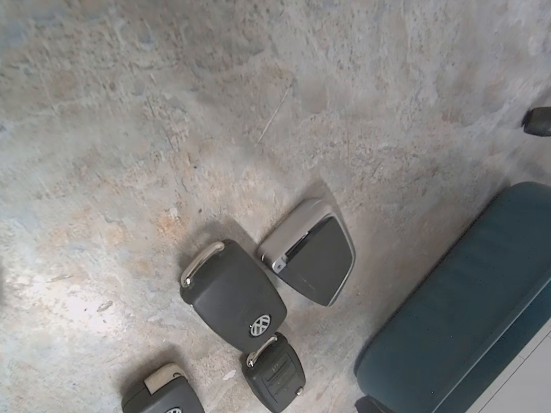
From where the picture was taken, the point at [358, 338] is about 29.1 cm away.
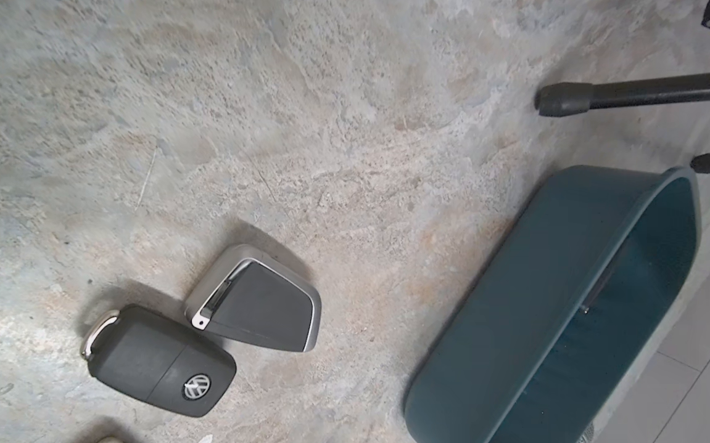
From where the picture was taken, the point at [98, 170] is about 13.4 cm away.
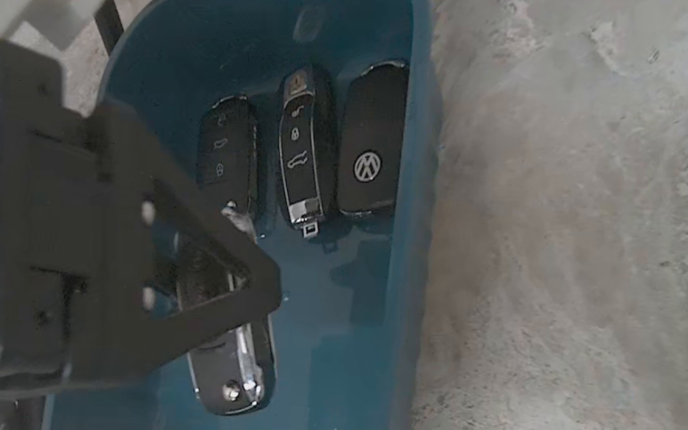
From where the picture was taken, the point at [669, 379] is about 22.1 cm away.
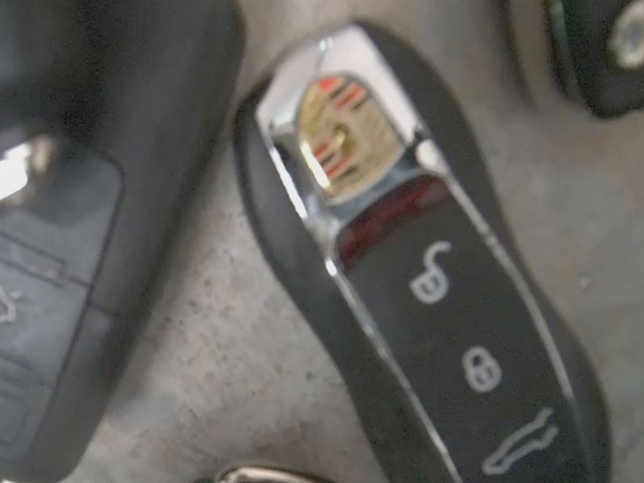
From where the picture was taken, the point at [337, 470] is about 9.1 cm away.
